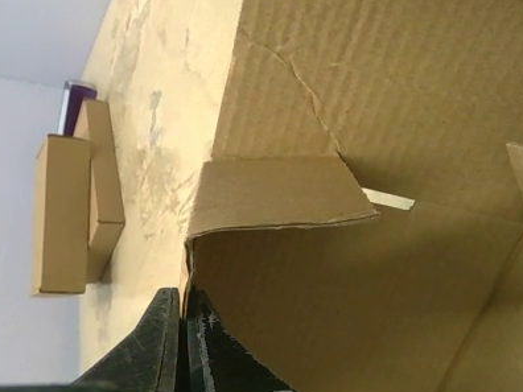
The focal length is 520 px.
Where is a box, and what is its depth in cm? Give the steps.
Pixel: (62, 177)
Opposite edges: (58, 293), (64, 136)
Apparent span = √((64 - 58)² + (293 - 136)²) = 157 px
True span ≈ 18.1 cm
Depth = focal length · true span / apparent span = 520 · 18.1 / 157 = 59.9 cm
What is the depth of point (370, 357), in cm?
18.2
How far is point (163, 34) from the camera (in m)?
0.497
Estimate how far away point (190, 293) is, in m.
0.133
